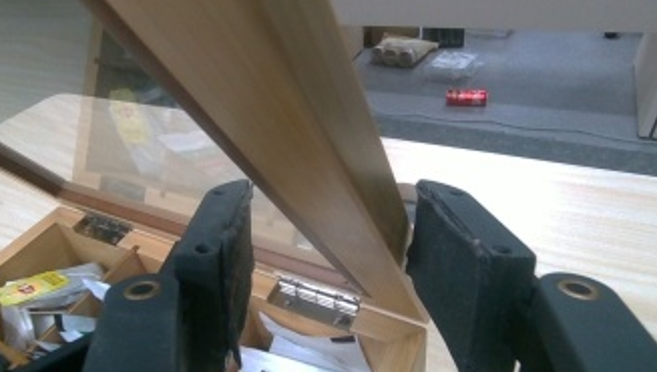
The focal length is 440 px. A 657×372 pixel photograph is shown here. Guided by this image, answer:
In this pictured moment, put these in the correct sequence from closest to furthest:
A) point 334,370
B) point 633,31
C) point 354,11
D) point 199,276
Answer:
point 199,276
point 334,370
point 633,31
point 354,11

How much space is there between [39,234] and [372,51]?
6.485ft

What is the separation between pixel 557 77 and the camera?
68.39 inches

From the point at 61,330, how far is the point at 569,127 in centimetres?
159.4

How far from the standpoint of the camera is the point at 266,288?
0.193 metres

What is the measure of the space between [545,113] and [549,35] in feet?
2.305

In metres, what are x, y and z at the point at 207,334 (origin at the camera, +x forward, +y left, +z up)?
(0.074, 0.021, -0.026)

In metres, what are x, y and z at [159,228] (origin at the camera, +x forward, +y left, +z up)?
(0.225, 0.089, -0.022)

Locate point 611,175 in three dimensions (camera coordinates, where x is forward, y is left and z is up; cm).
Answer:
(34.3, -21.0, 0.8)

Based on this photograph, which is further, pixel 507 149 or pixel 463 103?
pixel 463 103

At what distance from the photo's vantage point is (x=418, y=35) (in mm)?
2048

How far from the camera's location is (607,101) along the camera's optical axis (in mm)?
1571

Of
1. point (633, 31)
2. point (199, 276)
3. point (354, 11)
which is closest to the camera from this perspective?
point (199, 276)

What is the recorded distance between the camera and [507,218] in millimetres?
319

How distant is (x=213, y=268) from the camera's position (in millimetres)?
72

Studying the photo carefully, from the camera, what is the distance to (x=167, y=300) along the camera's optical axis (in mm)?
64

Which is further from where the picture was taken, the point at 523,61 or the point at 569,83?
the point at 523,61

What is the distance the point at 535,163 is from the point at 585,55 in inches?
71.12

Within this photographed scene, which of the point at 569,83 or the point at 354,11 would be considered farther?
the point at 569,83

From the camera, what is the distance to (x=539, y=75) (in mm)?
1762

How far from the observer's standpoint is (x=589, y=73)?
1738 millimetres

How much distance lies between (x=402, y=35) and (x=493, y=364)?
2.141 meters
